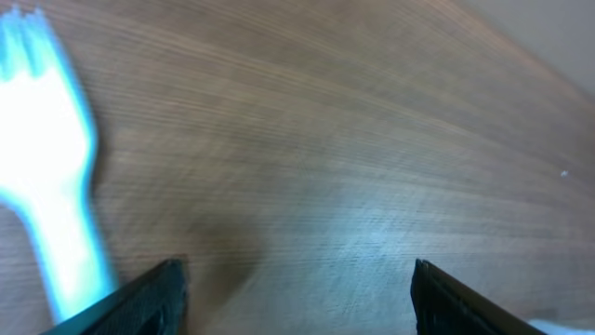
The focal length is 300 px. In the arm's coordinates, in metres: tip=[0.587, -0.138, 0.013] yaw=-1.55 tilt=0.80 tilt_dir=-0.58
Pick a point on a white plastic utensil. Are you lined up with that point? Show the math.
White plastic utensil: pixel (48, 136)
Spot straight below the gripper: (262, 265)
Gap right in the picture ≈ -0.071 m
Gap up in the picture ≈ 0.040 m
Picture right, in the arm's axes = (cos(yaw), sin(yaw)) = (cos(-1.55), sin(-1.55)) = (0.021, -1.000)
Picture up, in the arm's axes = (-sin(yaw), cos(yaw)) = (1.000, 0.021)
Move = gap right × picture right + gap up × picture up = -0.071 × (0.021, -1.000) + 0.040 × (1.000, 0.021) = (0.039, 0.072) m
Target = tip + move = (0.587, -0.138) + (0.039, 0.072) = (0.626, -0.066) m
Distance to move = √(0.039² + 0.072²) = 0.082 m
Lined up (within 0.02 m)? 0.082 ≥ 0.02, so no
